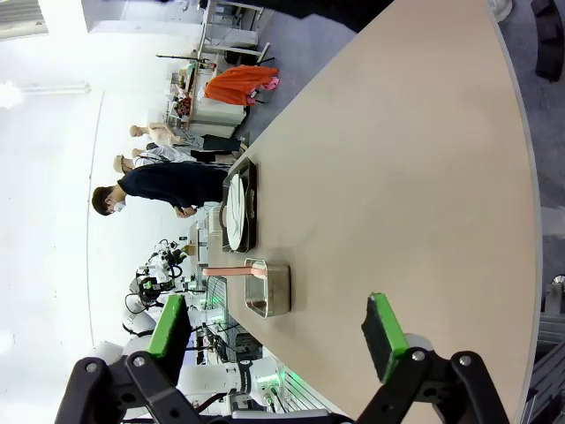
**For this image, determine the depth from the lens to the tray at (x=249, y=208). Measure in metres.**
0.943m

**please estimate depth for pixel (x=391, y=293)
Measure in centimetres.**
37.5cm

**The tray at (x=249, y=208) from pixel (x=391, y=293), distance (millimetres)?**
627mm

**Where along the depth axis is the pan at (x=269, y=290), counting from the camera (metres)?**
0.639m

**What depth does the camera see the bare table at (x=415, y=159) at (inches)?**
13.6in

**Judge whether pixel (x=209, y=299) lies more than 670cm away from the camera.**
no

